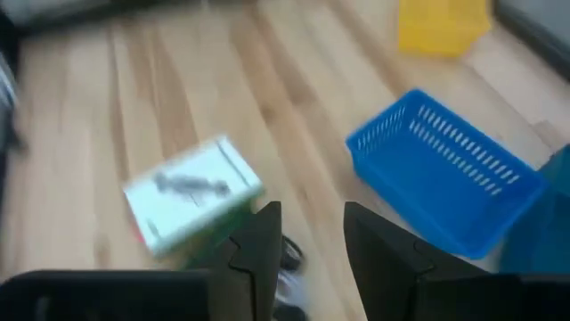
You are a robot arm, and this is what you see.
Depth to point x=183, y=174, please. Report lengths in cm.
about 29.4 cm
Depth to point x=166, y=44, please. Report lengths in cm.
about 46.6 cm
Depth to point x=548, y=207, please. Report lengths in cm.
about 29.8 cm
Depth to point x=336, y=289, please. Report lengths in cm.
about 27.8 cm
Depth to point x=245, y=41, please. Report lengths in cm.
about 45.9 cm
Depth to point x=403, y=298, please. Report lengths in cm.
about 6.4 cm
